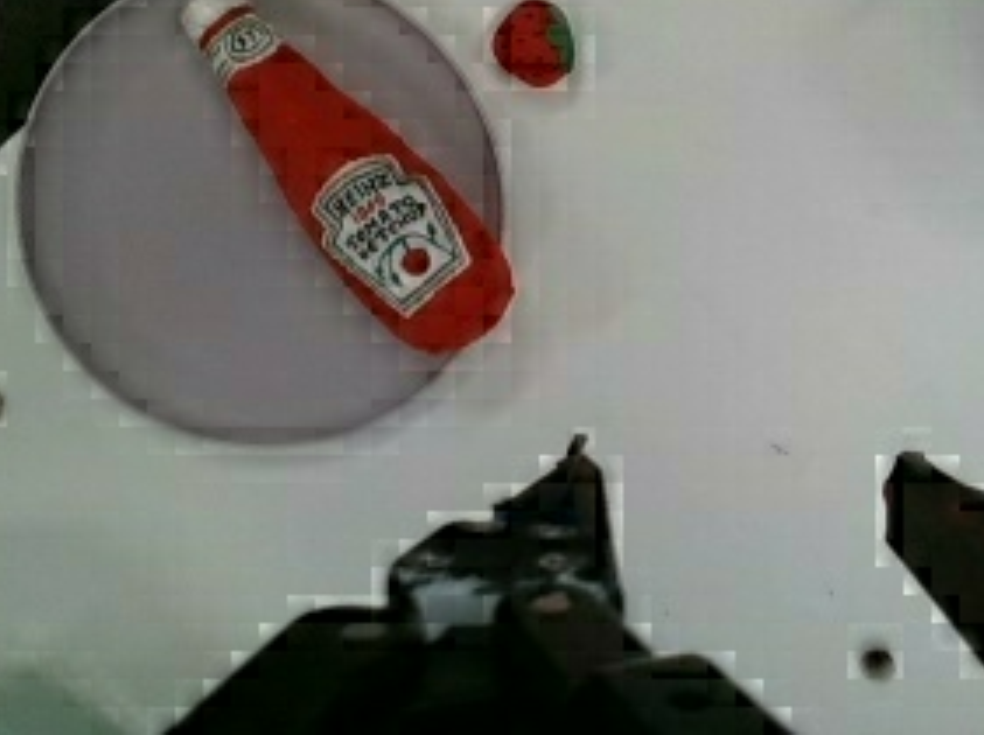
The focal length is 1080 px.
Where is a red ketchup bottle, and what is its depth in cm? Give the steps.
Pixel: (404, 239)
Edge pixels: (293, 206), (382, 128)
Apparent size = sqrt((382 - 293)^2 + (206 - 128)^2) = 118 px
Actual size: about 5.4 cm
Distance from the camera = focal length * actual size / apparent size = 1080 * 5.4 / 118 = 49.4 cm
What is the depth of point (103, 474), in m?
0.540
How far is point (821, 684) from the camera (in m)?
0.557
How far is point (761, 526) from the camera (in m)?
0.558
